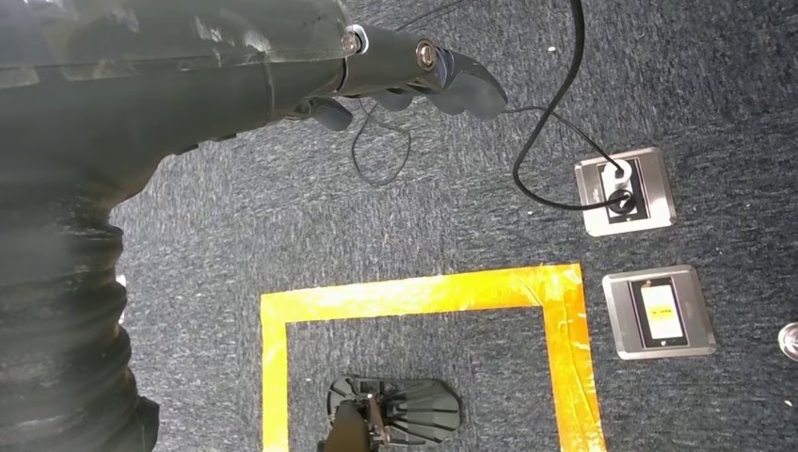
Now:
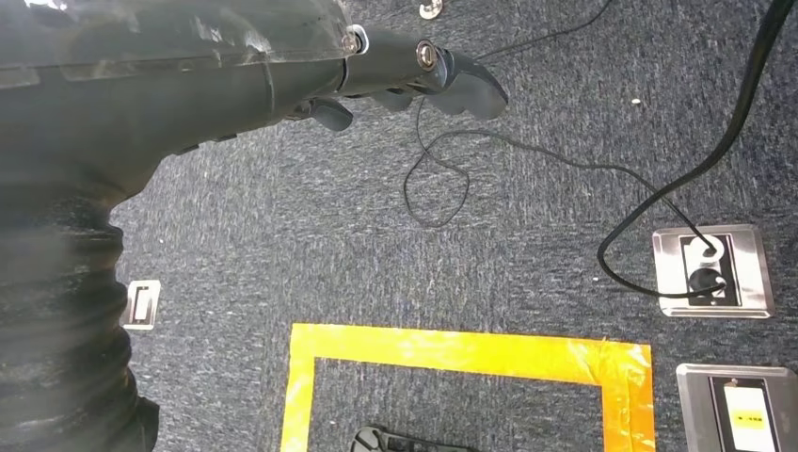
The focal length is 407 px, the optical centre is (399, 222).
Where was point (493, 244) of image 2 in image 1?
[438, 194]
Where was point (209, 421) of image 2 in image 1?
[191, 399]
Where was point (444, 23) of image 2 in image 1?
out of view
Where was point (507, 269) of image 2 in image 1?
[453, 215]
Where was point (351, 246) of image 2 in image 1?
[308, 214]
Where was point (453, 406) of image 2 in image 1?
[416, 345]
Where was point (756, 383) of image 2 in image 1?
[665, 281]
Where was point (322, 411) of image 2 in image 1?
[298, 371]
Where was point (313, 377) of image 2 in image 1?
[286, 341]
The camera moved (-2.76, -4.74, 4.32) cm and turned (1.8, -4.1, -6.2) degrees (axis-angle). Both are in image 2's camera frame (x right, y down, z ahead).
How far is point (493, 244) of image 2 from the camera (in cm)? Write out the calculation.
Match in image 1: (438, 194)
Lens distortion: small
Without the rotation = (438, 194) rotated by (-1.8, 4.1, 6.2) degrees = (470, 213)
Shift in y = 213 - 244 = -31 px
Pixels from centre = 213 - 222 = -9 px
Depth = (focal length · move down - pixels from centre · move ahead) / shift = (407 · (-4.74) - (-9) · 4.32) / (-31) = (-1929.18 - (-38.88)) / (-31) = -1890.3 / (-31) = 61.0 cm
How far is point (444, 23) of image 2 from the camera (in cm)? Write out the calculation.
Match in image 1: out of view, so can't triangulate
Depth ≈ 72.4 cm
